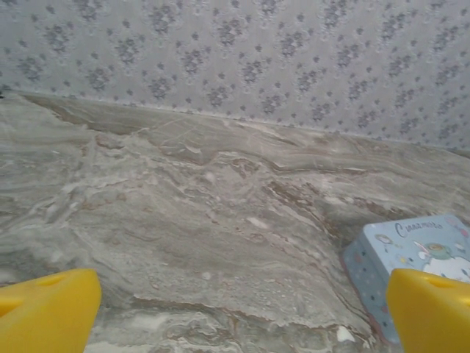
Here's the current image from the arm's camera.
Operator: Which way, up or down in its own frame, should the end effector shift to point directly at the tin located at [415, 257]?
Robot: down
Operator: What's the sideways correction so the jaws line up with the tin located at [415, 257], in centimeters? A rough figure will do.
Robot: right by 21 centimeters
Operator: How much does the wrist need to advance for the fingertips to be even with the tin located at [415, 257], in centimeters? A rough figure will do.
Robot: 21 centimeters
